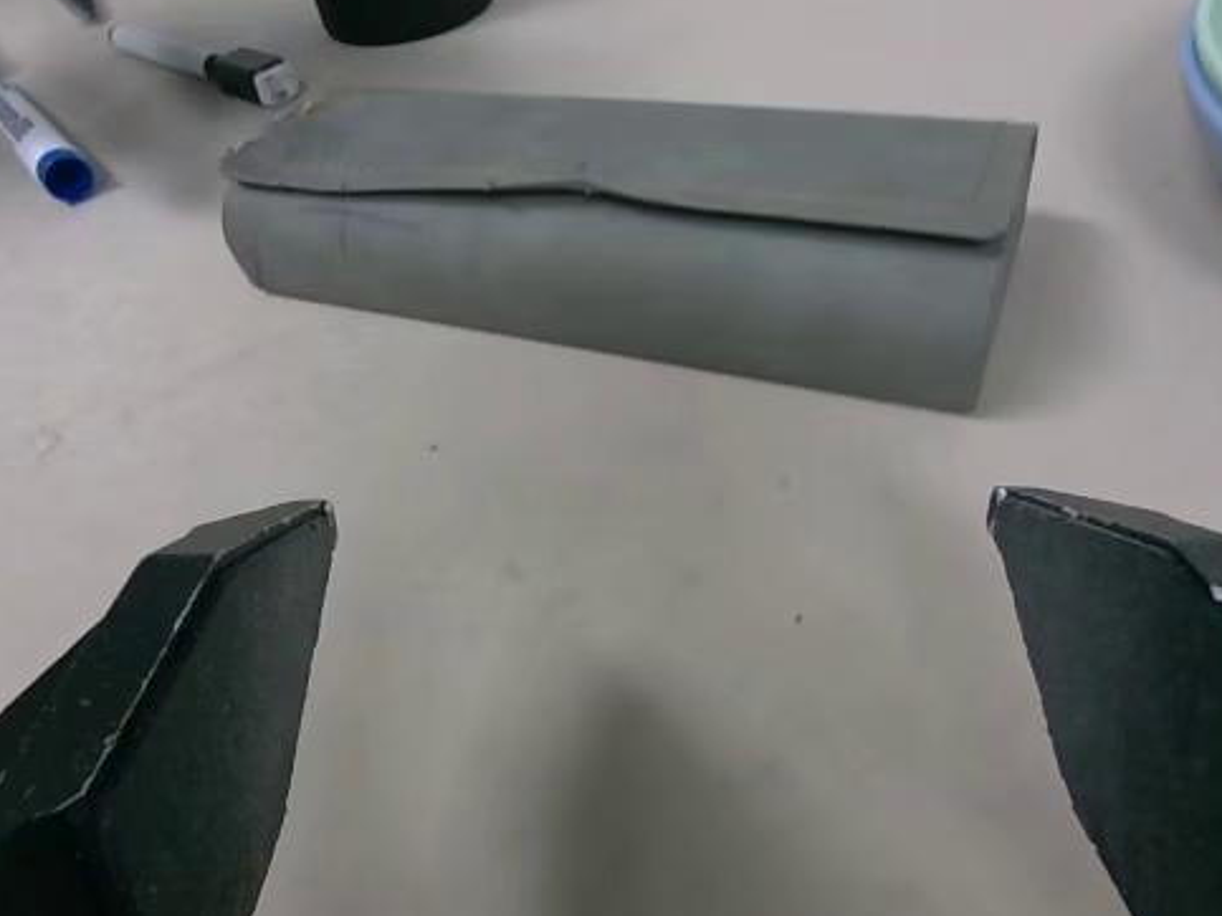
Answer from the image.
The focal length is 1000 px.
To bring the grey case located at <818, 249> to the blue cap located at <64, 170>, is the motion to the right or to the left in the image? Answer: left
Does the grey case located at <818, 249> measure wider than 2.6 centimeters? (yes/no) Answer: yes
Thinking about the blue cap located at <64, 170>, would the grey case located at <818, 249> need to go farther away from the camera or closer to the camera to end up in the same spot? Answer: farther
